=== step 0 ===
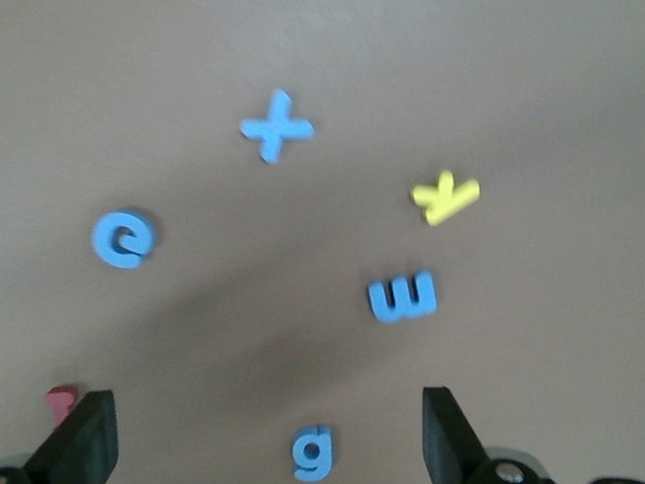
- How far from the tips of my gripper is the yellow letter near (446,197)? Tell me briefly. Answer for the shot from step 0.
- About 0.166 m.
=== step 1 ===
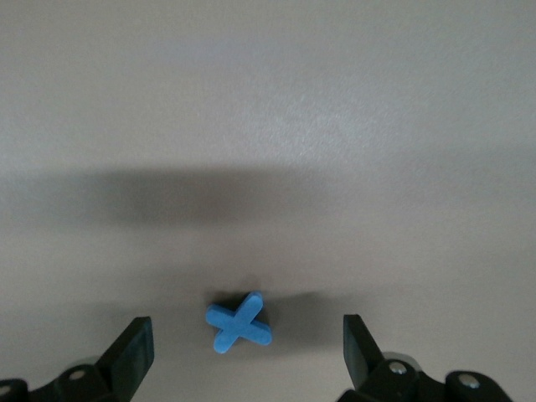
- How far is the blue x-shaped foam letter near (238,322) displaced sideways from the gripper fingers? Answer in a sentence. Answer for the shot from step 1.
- It comes to 0.006 m left.
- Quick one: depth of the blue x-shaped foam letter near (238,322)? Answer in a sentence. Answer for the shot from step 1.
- It's about 0.174 m away.
